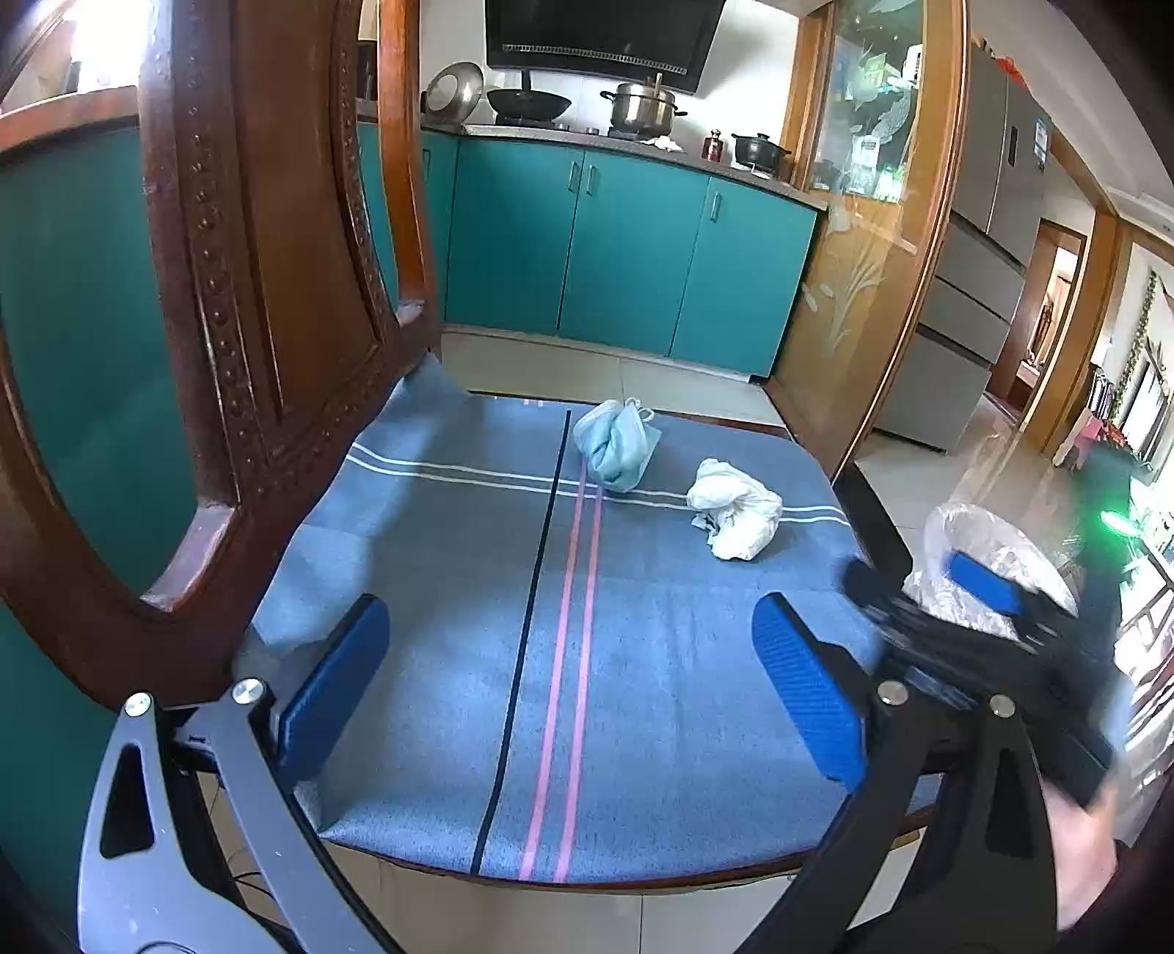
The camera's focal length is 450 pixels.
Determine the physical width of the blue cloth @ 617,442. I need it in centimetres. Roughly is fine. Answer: 5cm
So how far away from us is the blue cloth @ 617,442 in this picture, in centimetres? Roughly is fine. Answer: 32cm
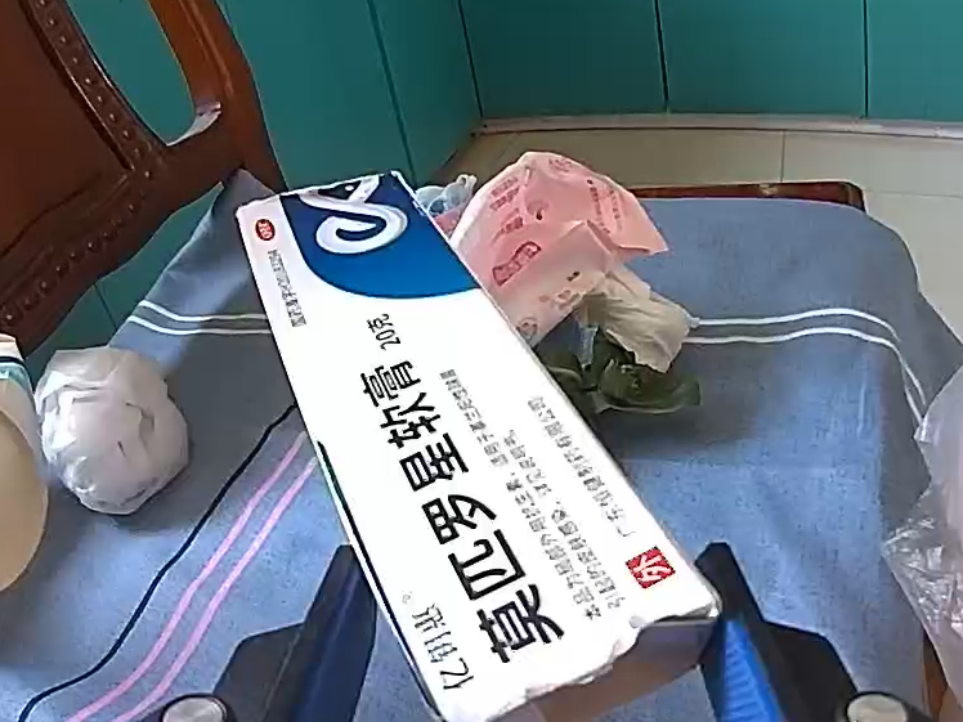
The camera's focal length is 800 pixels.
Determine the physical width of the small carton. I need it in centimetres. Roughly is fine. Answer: 4cm
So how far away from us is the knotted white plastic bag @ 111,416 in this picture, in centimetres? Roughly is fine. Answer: 30cm
